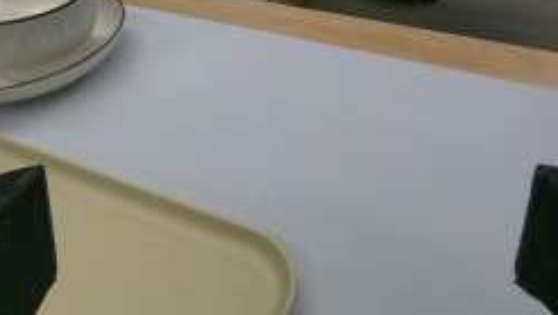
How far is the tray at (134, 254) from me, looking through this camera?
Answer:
roughly 25.2 cm
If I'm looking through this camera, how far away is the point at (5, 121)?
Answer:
roughly 33.4 cm
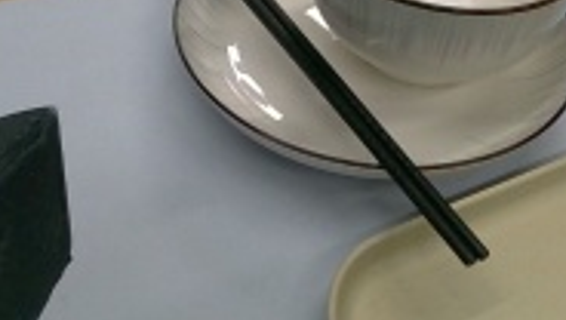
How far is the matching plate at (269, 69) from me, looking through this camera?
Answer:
roughly 30.3 cm
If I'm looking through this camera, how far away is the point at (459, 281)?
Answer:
roughly 24.2 cm
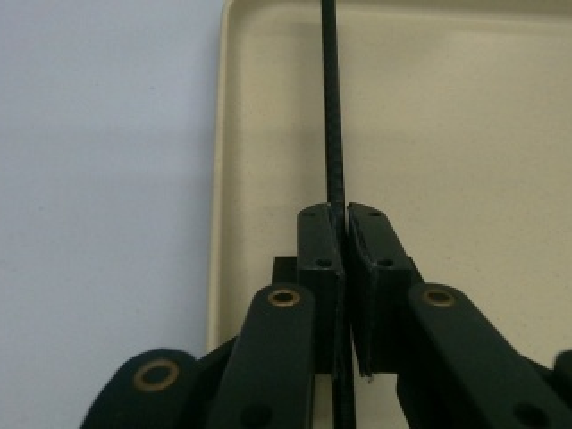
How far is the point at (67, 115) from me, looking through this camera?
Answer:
roughly 14.2 cm
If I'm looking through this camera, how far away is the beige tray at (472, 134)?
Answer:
roughly 15.2 cm
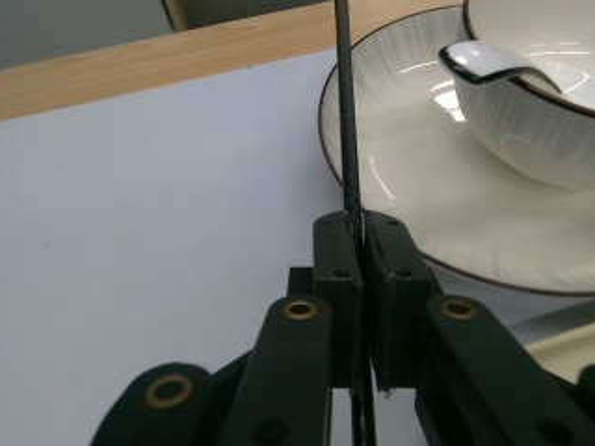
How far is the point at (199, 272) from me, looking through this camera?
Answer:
roughly 18.3 cm
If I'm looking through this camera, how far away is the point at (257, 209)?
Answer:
roughly 20.0 cm
